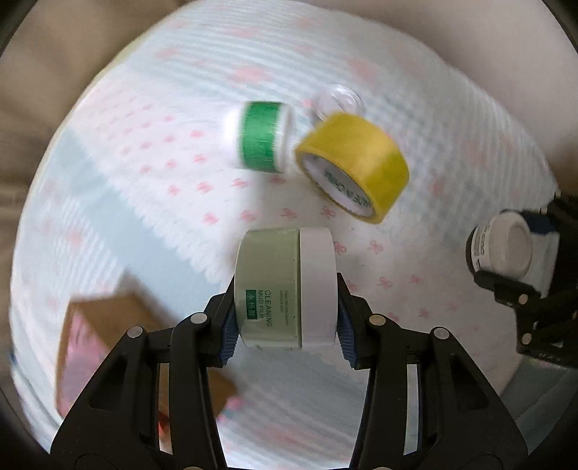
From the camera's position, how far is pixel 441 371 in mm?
44

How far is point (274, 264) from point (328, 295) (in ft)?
0.09

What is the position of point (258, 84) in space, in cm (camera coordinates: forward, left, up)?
(26.6, 4.0, 19.2)

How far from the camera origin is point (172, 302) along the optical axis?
0.22m

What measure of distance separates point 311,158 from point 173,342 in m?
0.18

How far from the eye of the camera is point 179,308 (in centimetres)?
21.9

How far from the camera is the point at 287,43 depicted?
0.28m

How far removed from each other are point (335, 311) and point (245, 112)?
0.617ft

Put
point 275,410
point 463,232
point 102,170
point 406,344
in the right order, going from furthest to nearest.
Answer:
1. point 102,170
2. point 463,232
3. point 275,410
4. point 406,344

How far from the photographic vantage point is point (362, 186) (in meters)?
0.16

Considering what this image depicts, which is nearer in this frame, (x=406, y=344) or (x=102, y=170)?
(x=406, y=344)

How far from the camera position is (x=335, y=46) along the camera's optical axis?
0.28 m

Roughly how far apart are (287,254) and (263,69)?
295mm

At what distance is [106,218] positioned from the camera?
0.24m

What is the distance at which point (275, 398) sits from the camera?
0.20 meters

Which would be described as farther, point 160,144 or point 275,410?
point 160,144

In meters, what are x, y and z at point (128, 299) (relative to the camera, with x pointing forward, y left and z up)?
(0.218, 0.205, -0.100)
